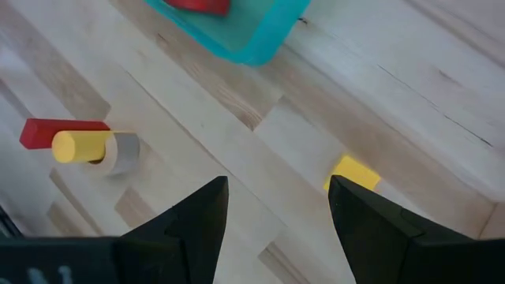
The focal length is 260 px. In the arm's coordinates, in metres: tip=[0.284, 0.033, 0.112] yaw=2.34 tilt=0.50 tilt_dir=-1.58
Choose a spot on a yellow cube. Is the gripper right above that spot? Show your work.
Yellow cube: at (349, 169)
Going straight down, the gripper lands at: (320, 162)
Error right in the picture: about 0.025 m
Error up in the picture: about -0.005 m
Picture right, in the arm's axes = (cos(yaw), sin(yaw)) = (cos(2.34), sin(2.34)) = (-0.696, 0.718)
Picture up, in the arm's axes = (-sin(yaw), cos(yaw)) = (-0.718, -0.696)
Move = error right * picture right + error up * picture up = 0.025 * (-0.696, 0.718) + (-0.005) * (-0.718, -0.696) = (-0.014, 0.021) m
Goal = tip + move = (0.284, 0.033) + (-0.014, 0.021) = (0.270, 0.054) m
Distance to move = sqrt((-0.014)^2 + 0.021^2) = 0.025 m
Lined up (within 0.02 m)? 0.025 >= 0.02, so no
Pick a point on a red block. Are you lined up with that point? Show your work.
Red block: at (41, 129)
Going straight down, the gripper lands at: (320, 162)
Error right in the picture: about -0.228 m
Error up in the picture: about 0.029 m
Picture right, in the arm's axes = (cos(yaw), sin(yaw)) = (cos(2.34), sin(2.34)) = (-0.696, 0.718)
Picture up, in the arm's axes = (-sin(yaw), cos(yaw)) = (-0.718, -0.696)
Move = error right * picture right + error up * picture up = -0.228 * (-0.696, 0.718) + 0.029 * (-0.718, -0.696) = (0.138, -0.184) m
Goal = tip + move = (0.284, 0.033) + (0.138, -0.184) = (0.422, -0.151) m
Distance to move = sqrt(0.138^2 + (-0.184)^2) = 0.230 m
Lined up (within 0.02 m)? 0.230 >= 0.02, so no
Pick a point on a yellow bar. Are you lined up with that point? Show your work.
Yellow bar: at (77, 145)
Going straight down, the gripper lands at: (320, 162)
Error right in the picture: about -0.203 m
Error up in the picture: about 0.014 m
Picture right, in the arm's axes = (cos(yaw), sin(yaw)) = (cos(2.34), sin(2.34)) = (-0.696, 0.718)
Picture up, in the arm's axes = (-sin(yaw), cos(yaw)) = (-0.718, -0.696)
Move = error right * picture right + error up * picture up = -0.203 * (-0.696, 0.718) + 0.014 * (-0.718, -0.696) = (0.131, -0.155) m
Goal = tip + move = (0.284, 0.033) + (0.131, -0.155) = (0.415, -0.122) m
Distance to move = sqrt(0.131^2 + (-0.155)^2) = 0.203 m
Lined up (within 0.02 m)? 0.203 >= 0.02, so no
